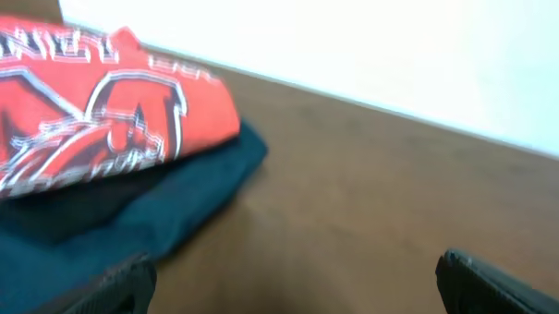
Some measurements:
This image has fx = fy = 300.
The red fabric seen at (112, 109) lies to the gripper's left.
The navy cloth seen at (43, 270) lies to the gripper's left.
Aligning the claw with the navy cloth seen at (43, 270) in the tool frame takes 15.1 cm to the left and 6.5 cm down.
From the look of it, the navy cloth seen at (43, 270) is 17.7 cm from the camera.
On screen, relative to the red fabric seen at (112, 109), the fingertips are lower.
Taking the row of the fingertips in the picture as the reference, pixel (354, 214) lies above it.
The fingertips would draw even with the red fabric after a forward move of 12.3 cm.
